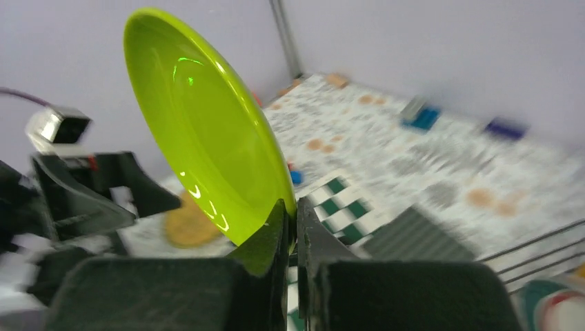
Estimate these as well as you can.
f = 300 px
more distant of the spot at (x=570, y=116) / the spot at (x=205, y=151)	the spot at (x=570, y=116)
camera range to the spot at (x=120, y=232)	26.9 inches
the spot at (x=500, y=306)/the spot at (x=21, y=62) farther from lens	the spot at (x=21, y=62)
range the spot at (x=570, y=116) to the spot at (x=21, y=62)	39.8 inches
dist the spot at (x=500, y=306) to the spot at (x=205, y=151)	7.8 inches
